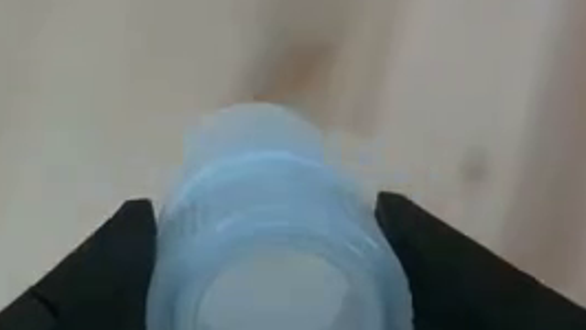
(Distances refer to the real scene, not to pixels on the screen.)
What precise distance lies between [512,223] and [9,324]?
311 mm

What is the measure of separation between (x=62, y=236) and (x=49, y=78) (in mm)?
82

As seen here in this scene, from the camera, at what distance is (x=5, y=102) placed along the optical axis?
351mm

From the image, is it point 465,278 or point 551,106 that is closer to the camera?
point 465,278

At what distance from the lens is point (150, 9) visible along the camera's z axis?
0.359 m

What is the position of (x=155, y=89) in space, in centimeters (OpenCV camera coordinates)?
(-7.0, -3.8, 35.4)

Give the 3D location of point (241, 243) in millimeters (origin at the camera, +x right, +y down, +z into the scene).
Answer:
(-6, 8, 79)

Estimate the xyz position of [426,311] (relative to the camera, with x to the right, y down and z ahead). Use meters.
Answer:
(0.015, 0.017, 0.088)

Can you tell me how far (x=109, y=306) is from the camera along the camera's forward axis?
73 mm

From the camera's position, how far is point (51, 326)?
0.066m

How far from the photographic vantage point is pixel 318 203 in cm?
8.4

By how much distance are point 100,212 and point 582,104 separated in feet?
0.776

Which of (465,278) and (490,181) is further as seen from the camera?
(490,181)

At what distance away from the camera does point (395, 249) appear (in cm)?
9.6

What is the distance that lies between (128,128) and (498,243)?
184 mm

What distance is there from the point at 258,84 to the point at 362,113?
5.2 cm

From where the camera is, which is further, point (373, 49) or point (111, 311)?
point (373, 49)

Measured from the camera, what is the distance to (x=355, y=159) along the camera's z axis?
352 mm

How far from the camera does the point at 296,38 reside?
358 millimetres

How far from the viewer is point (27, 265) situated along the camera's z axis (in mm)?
342

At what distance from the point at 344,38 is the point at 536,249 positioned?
0.434 ft
